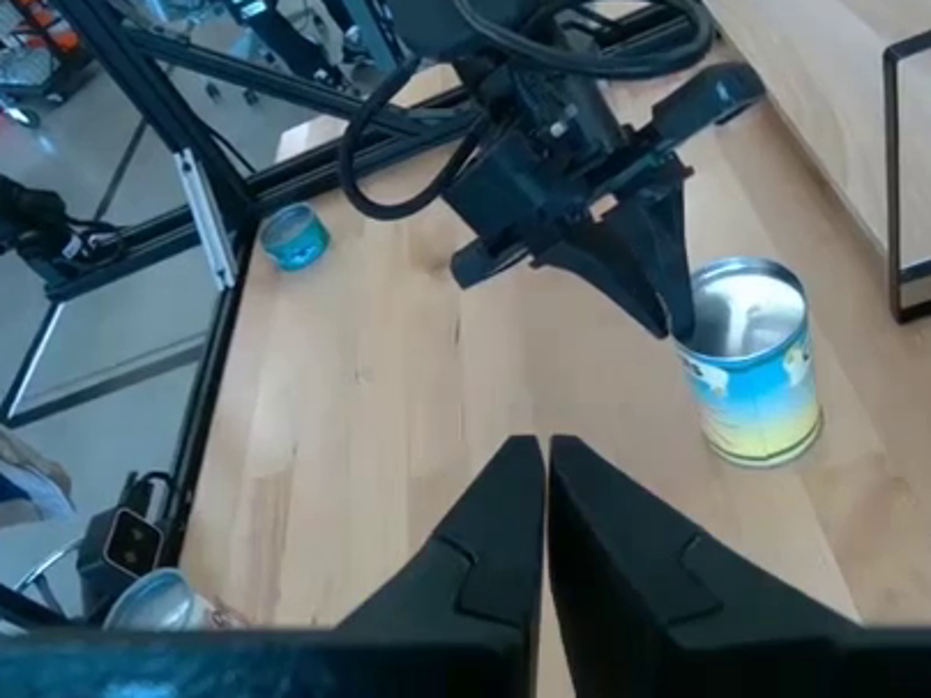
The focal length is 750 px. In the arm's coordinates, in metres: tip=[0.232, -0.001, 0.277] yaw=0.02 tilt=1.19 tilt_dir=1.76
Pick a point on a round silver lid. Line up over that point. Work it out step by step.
Round silver lid: pixel (754, 346)
Going straight down, the gripper lands: below the picture
Error right in the picture ≈ 0.044 m
Error up in the picture ≈ 0.186 m
Picture right, in the arm's axes = (cos(yaw), sin(yaw)) = (cos(0.02), sin(0.02)) = (1.000, 0.020)
Picture up, in the arm's axes = (-sin(yaw), cos(yaw)) = (-0.020, 1.000)
Move = error right · picture right + error up · picture up = 0.044 · (1.000, 0.020) + 0.186 · (-0.020, 1.000) = (0.040, 0.187) m
New position = tip + move = (0.232, -0.001) + (0.040, 0.187) = (0.272, 0.186) m
Distance to move = √(0.040² + 0.187²) = 0.191 m
Lined up before the move (within 0.02 m)? 0.191 ≥ 0.02, so no
